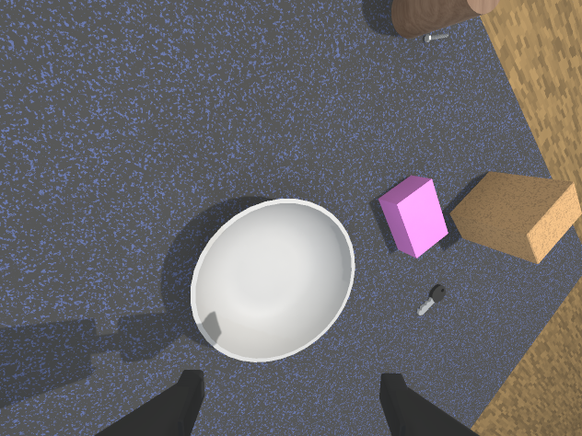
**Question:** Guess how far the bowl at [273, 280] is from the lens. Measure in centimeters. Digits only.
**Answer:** 25

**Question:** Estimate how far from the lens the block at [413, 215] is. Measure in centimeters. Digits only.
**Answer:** 27

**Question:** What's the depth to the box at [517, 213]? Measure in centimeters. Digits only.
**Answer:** 27

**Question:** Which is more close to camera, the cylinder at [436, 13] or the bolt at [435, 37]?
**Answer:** cylinder

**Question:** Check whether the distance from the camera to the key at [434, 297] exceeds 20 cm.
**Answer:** Yes

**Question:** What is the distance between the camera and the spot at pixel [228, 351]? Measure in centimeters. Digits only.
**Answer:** 22

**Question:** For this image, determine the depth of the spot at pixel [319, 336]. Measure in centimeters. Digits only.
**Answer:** 25

